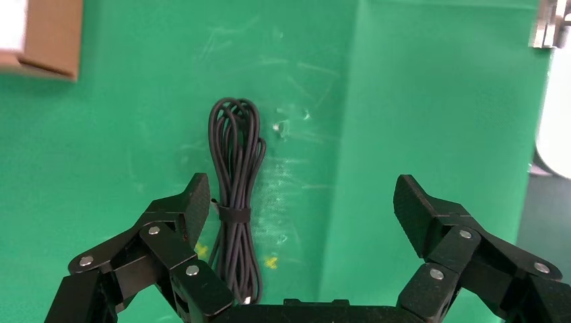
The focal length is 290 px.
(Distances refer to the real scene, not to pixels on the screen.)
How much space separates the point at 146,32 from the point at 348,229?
0.241 meters

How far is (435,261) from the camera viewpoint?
89 millimetres

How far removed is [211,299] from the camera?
2.99 inches

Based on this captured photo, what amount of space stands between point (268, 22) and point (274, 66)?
3.7cm

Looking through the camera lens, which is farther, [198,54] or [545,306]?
[198,54]

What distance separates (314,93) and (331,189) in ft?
0.265

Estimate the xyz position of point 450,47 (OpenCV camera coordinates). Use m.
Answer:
(0.131, -0.094, 0.232)

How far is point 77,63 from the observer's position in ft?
0.845

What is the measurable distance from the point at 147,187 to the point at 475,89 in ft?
0.940

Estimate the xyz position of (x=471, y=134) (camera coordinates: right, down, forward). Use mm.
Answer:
(149, -25, 234)

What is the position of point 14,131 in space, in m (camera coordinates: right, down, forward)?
(-0.250, -0.031, 0.267)

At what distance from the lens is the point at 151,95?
0.254 m

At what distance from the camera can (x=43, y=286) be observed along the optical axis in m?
0.272

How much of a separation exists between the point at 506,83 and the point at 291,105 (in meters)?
0.172

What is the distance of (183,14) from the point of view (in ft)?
0.814

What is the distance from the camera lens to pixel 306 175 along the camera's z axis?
0.802 feet

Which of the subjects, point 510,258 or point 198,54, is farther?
point 198,54

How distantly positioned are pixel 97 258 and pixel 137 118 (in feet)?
0.629

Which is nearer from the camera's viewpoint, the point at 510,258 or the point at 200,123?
the point at 510,258

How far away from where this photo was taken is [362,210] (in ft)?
0.795

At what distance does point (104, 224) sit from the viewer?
10.37 inches
